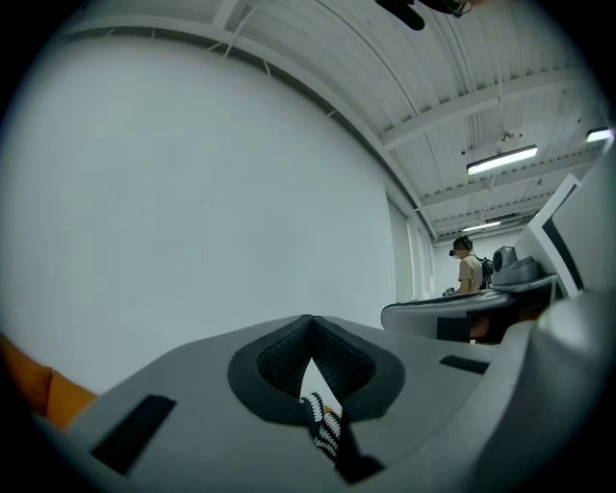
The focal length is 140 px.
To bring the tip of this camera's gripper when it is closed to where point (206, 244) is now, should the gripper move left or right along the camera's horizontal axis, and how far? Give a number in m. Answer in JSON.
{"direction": "left", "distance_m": 0.339}

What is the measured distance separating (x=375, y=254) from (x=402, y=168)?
65.55 inches

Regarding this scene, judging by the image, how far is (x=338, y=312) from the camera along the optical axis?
29.10 inches

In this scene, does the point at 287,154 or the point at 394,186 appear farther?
the point at 394,186

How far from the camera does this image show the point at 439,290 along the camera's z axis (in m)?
3.368

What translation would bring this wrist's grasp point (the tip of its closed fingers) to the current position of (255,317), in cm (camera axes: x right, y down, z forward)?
(-20.2, 20.7, 36.0)

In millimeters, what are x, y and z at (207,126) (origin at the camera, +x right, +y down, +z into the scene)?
(-430, -498, 431)

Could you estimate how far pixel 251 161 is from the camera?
0.552 metres

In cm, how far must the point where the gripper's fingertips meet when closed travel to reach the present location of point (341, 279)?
72.0

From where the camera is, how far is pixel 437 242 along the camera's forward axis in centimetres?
377.0

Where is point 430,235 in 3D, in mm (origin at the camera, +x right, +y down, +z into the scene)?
(3835, -290, 3809)

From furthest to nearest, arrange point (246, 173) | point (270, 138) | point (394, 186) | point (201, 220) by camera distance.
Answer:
point (394, 186), point (270, 138), point (246, 173), point (201, 220)

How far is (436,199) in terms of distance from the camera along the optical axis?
90.68 inches

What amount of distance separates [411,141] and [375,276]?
5.656ft

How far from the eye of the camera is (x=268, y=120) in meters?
0.638

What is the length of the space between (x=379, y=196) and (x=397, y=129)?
827mm

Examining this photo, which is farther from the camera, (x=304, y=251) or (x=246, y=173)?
(x=304, y=251)

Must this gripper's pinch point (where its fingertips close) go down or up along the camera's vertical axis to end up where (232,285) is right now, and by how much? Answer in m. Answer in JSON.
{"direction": "down", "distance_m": 0.084}

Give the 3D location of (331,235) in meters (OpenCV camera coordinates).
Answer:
(0.122, -0.051, 0.800)

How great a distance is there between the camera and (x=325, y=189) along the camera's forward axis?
0.840 metres

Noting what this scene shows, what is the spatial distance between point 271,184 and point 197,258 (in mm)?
419

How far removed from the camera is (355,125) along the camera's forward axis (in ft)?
3.783

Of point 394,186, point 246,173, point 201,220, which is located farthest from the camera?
point 394,186

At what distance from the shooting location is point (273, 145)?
64.0cm

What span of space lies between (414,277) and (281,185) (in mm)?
3013

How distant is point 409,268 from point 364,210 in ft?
6.668
